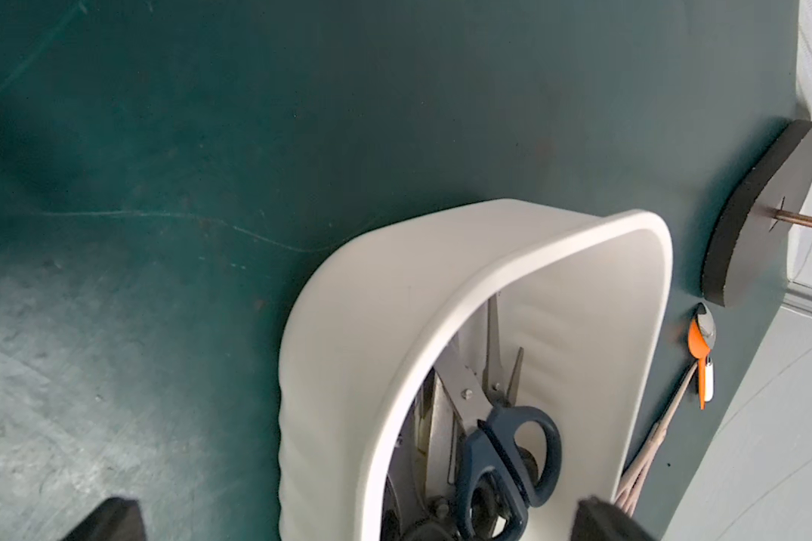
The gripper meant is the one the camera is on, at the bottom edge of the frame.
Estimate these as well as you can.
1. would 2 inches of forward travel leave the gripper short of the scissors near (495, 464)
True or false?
true
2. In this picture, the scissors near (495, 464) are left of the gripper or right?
right
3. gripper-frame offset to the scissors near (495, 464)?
2.3 inches right, 3.6 inches down, 3.8 inches forward
